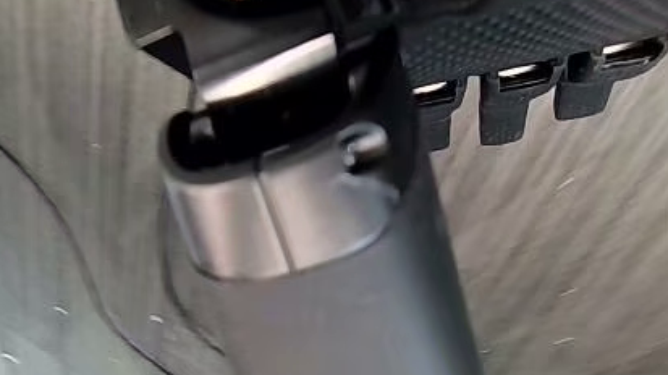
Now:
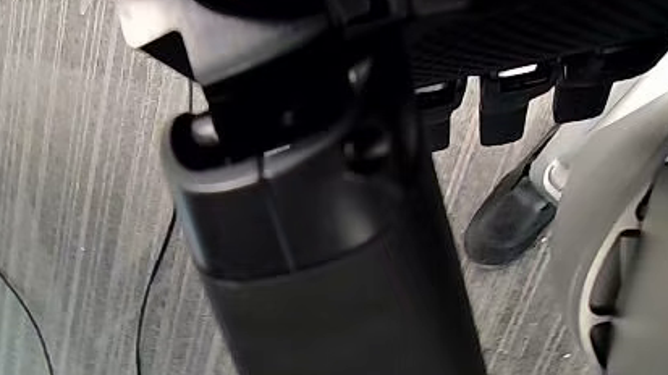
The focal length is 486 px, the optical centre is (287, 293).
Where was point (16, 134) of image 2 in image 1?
[7, 7]
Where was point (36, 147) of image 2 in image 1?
[32, 25]
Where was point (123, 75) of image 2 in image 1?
out of view
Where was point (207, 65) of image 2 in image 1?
on the gripper
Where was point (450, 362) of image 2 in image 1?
on the gripper
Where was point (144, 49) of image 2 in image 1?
on the gripper
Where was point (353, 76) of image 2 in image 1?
on the gripper
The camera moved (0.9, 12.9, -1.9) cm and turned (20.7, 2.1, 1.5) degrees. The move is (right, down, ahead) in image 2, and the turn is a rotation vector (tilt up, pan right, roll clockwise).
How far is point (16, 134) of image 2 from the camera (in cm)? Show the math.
Match in image 1: (7, 7)
Lens distortion: small
Corrected for the turn = (7, 7) rotated by (-20.7, -2.1, -1.5) degrees = (15, 212)
Disparity in y = 212 - 134 = 78 px
Pixels from centre = 212 - 293 = -81 px
Depth = (focal length × move down - pixels from centre × move ahead) / disparity = (486 × 12.9 - (-81) × (-1.9)) / 78 = (6269.4 - 153.9) / 78 = 6115.5 / 78 = 78.4 cm
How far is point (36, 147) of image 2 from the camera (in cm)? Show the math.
Match in image 1: (32, 25)
Lens distortion: small
Corrected for the turn = (32, 25) rotated by (-20.7, -2.1, -1.5) degrees = (36, 226)
Disparity in y = 226 - 147 = 79 px
Pixels from centre = 226 - 293 = -67 px
Depth = (focal length × move down - pixels from centre × move ahead) / disparity = (486 × 12.9 - (-67) × (-1.9)) / 79 = (6269.4 - 127.3) / 79 = 6142.1 / 79 = 77.7 cm
